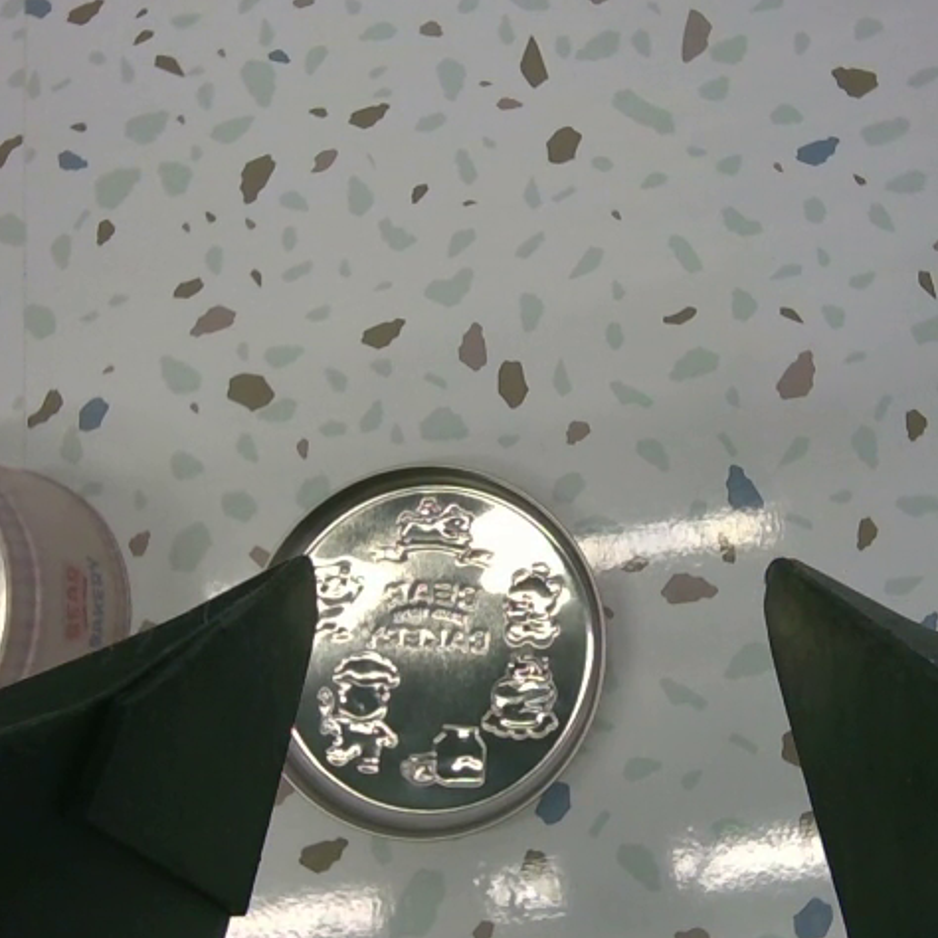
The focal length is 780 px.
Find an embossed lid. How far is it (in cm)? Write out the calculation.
Position in the image: (458, 656)
Opposite edges: (433, 468), (453, 834)
Apparent span = sqrt((453 - 433)^2 + (834 - 468)^2) = 367 px
Physical span ≈ 13.8 cm
Distance = focal length * physical span / apparent span = 780 * 13.8 / 367 = 29.3 cm
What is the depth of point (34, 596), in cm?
26.5
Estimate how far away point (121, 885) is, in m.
0.081
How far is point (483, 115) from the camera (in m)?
0.348
